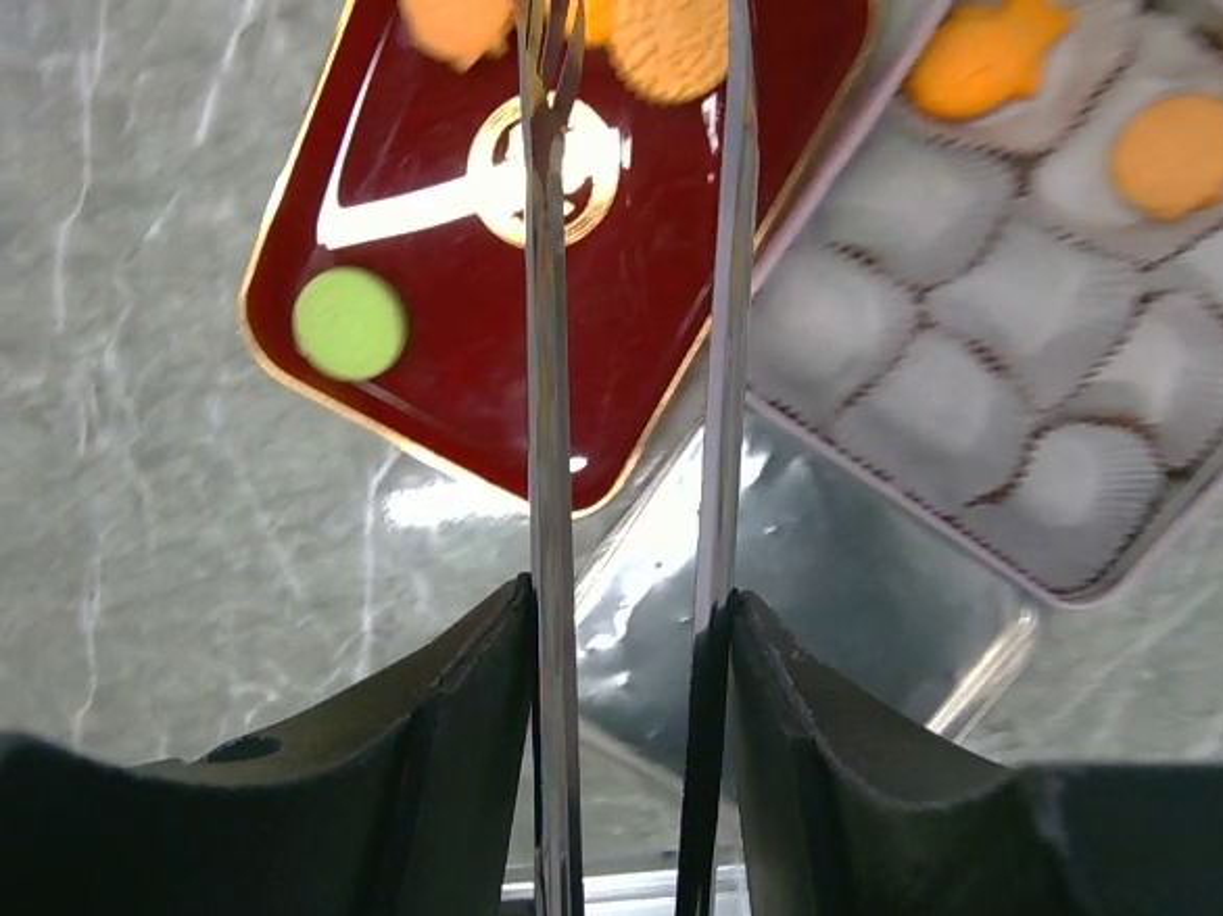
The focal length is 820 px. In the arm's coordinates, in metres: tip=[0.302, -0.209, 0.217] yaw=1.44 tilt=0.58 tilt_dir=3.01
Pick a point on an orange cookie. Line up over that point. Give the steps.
Orange cookie: at (1180, 155)
Going straight down, the gripper lands at: (654, 411)
Error right in the picture: about 0.185 m
Error up in the picture: about 0.098 m
Picture right, in the arm's axes = (cos(yaw), sin(yaw)) = (cos(1.44), sin(1.44)) = (0.130, 0.991)
Picture up, in the arm's axes = (-sin(yaw), cos(yaw)) = (-0.991, 0.130)
Move = error right * picture right + error up * picture up = 0.185 * (0.130, 0.991) + 0.098 * (-0.991, 0.130) = (-0.073, 0.196) m
Goal = tip + move = (0.302, -0.209) + (-0.073, 0.196) = (0.229, -0.013) m
Distance to move = sqrt((-0.073)^2 + 0.196^2) = 0.209 m
Lined up before moving (within 0.02 m)? 0.209 >= 0.02, so no
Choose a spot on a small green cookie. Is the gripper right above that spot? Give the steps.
Small green cookie: at (349, 322)
Going straight down, the gripper lands at: (654, 411)
Error right in the picture: about -0.124 m
Error up in the picture: about 0.035 m
Picture right, in the arm's axes = (cos(yaw), sin(yaw)) = (cos(1.44), sin(1.44)) = (0.130, 0.991)
Picture up, in the arm's axes = (-sin(yaw), cos(yaw)) = (-0.991, 0.130)
Move = error right * picture right + error up * picture up = -0.124 * (0.130, 0.991) + 0.035 * (-0.991, 0.130) = (-0.051, -0.118) m
Goal = tip + move = (0.302, -0.209) + (-0.051, -0.118) = (0.251, -0.327) m
Distance to move = sqrt((-0.051)^2 + (-0.118)^2) = 0.129 m
Lined up (within 0.02 m)? 0.129 >= 0.02, so no
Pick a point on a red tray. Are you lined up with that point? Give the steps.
Red tray: at (372, 193)
Going straight down, the gripper lands at: (654, 411)
Error right in the picture: about -0.112 m
Error up in the picture: about 0.084 m
Picture right, in the arm's axes = (cos(yaw), sin(yaw)) = (cos(1.44), sin(1.44)) = (0.130, 0.991)
Picture up, in the arm's axes = (-sin(yaw), cos(yaw)) = (-0.991, 0.130)
Move = error right * picture right + error up * picture up = -0.112 * (0.130, 0.991) + 0.084 * (-0.991, 0.130) = (-0.098, -0.100) m
Goal = tip + move = (0.302, -0.209) + (-0.098, -0.100) = (0.204, -0.309) m
Distance to move = sqrt((-0.098)^2 + (-0.100)^2) = 0.140 m
Lined up (within 0.02 m)? 0.140 >= 0.02, so no
